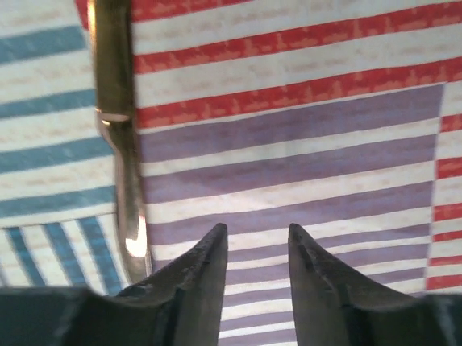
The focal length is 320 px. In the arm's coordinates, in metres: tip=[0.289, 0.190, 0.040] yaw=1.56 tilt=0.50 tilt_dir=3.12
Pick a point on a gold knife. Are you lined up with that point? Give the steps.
Gold knife: at (108, 15)
Going straight down, the gripper lands at: (256, 202)
Gap right in the image ≈ -0.067 m
Gap up in the image ≈ 0.092 m
Image right, in the arm's axes = (cos(yaw), sin(yaw)) = (cos(1.56), sin(1.56)) = (0.011, 1.000)
Image up, in the arm's axes = (-sin(yaw), cos(yaw)) = (-1.000, 0.011)
Move = gap right × image right + gap up × image up = -0.067 × (0.011, 1.000) + 0.092 × (-1.000, 0.011) = (-0.093, -0.066) m
New position = tip + move = (0.289, 0.190) + (-0.093, -0.066) = (0.196, 0.124) m
Distance to move = √((-0.093)² + (-0.066)²) = 0.114 m
Lined up (within 0.02 m)? 0.114 ≥ 0.02, so no
